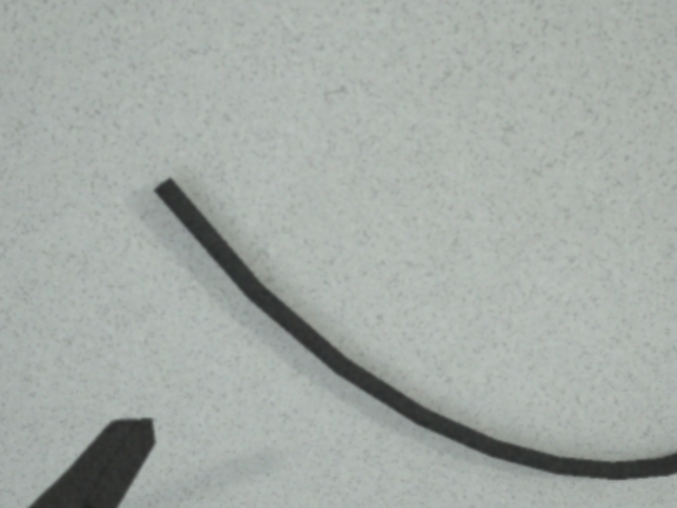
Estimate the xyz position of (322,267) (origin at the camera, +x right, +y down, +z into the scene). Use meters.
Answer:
(-0.004, 0.004, 0.145)

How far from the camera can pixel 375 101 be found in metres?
0.132

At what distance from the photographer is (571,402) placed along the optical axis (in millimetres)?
153

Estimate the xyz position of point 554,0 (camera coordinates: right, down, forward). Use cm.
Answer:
(4.9, -5.7, 12.4)

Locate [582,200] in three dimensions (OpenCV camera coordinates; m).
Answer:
(0.062, -0.013, 0.136)

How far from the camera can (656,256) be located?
0.140 metres

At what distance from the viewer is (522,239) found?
0.140 m

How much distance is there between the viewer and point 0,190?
143 millimetres

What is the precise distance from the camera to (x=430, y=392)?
0.504 feet

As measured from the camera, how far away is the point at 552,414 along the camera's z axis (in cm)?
15.4

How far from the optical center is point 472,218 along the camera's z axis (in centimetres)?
13.9

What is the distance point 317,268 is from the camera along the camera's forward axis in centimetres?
14.5
